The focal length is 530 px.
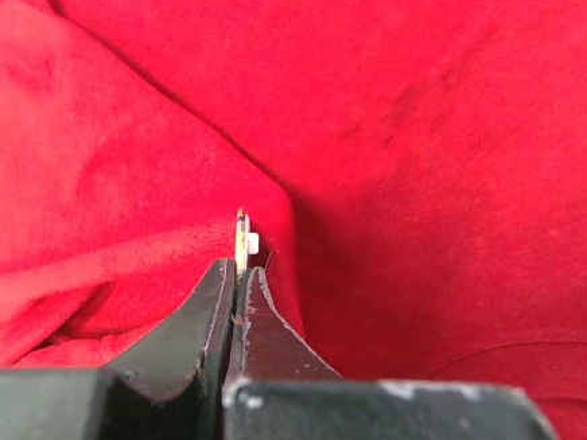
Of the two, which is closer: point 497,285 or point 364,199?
point 497,285

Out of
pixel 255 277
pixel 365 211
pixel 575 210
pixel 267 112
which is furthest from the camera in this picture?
pixel 267 112

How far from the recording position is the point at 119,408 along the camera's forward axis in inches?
1.51

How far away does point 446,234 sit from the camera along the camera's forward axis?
8.15 inches

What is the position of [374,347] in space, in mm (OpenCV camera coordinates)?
(32, 51, 212)

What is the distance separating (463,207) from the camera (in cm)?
20.5

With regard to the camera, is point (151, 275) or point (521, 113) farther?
point (151, 275)

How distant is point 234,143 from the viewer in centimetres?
24.5

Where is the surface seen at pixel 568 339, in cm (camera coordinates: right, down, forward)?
(9.4, 4.1, 18.7)

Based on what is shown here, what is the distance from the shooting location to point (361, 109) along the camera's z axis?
8.83 inches

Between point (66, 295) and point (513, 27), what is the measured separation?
0.782 feet

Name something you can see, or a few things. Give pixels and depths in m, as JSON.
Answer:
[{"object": "shirt", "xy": [434, 90], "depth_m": 0.214}, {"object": "brooch", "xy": [243, 241], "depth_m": 0.150}]

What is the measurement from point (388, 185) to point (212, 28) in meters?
0.117

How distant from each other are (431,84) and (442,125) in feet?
0.059

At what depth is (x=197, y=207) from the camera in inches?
9.79

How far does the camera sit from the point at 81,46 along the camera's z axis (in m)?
0.279

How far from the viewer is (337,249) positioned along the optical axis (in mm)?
222

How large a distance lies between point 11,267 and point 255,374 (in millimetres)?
266
